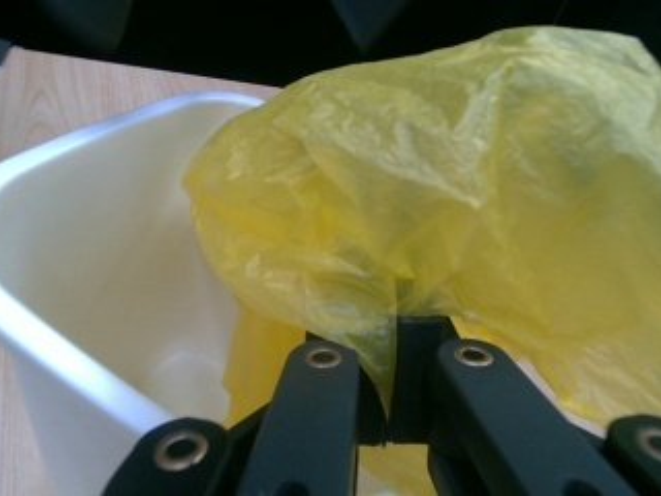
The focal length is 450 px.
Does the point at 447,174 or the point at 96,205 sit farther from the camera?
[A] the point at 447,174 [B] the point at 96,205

B

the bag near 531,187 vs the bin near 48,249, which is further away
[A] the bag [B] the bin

B

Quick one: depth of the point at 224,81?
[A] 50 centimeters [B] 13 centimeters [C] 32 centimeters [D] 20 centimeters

A

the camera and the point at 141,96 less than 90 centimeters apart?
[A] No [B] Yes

B

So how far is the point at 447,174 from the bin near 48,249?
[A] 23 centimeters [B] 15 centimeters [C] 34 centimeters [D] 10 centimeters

B

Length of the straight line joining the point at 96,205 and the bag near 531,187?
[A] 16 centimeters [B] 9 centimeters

A

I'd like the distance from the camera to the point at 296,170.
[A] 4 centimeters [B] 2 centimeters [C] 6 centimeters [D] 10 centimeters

D

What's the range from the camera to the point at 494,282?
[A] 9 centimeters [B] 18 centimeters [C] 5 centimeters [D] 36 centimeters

A

